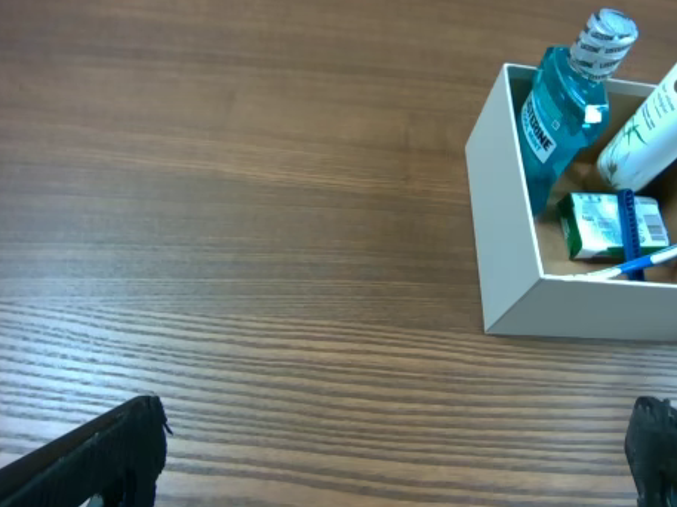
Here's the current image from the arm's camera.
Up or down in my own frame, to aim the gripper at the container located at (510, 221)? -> Move the gripper down.
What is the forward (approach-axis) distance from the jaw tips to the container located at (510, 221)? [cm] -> It's 23.2 centimetres.
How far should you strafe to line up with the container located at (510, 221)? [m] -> 0.075 metres to the right or so.
